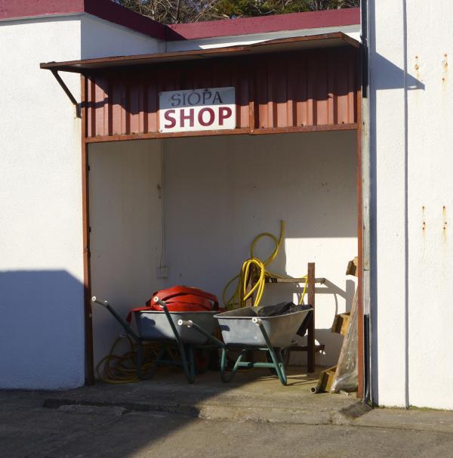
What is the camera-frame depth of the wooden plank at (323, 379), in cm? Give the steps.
Opposite edges: (335, 365), (317, 393)
True span across the line of sight ≈ 33.8 cm
Apparent span = √((335 - 317)² + (393 - 365)²) = 33 px
Focal length ≈ 810 px
Depth = focal length · true span / apparent span = 810 · 33.8 / 33 = 829.6 cm
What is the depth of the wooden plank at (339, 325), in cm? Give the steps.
Opposite edges: (344, 312), (337, 334)
True span across the line of sight ≈ 24.5 cm
Apparent span = √((344 - 337)² + (334 - 312)²) = 23 px
Depth = focal length · true span / apparent span = 810 · 24.5 / 23 = 862.8 cm
